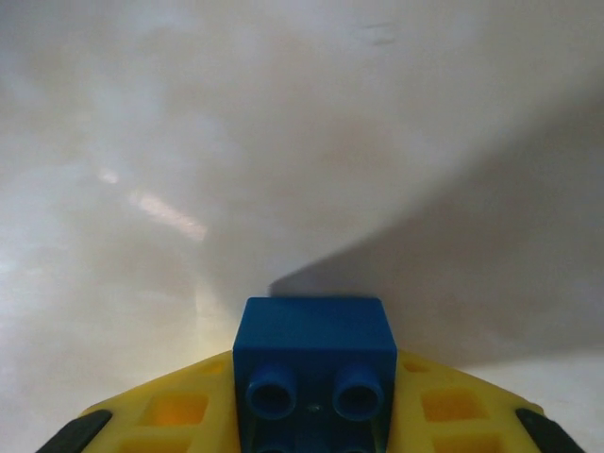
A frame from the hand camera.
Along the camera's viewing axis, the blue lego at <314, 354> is seven centimetres out.
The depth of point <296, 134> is eight centimetres.
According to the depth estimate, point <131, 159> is eight centimetres from the camera.
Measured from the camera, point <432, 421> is seven centimetres away.
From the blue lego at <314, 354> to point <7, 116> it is eight centimetres.
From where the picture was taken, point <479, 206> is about eight centimetres away.
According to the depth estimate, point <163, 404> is seven centimetres from the camera.
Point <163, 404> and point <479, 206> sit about eight centimetres from each other.
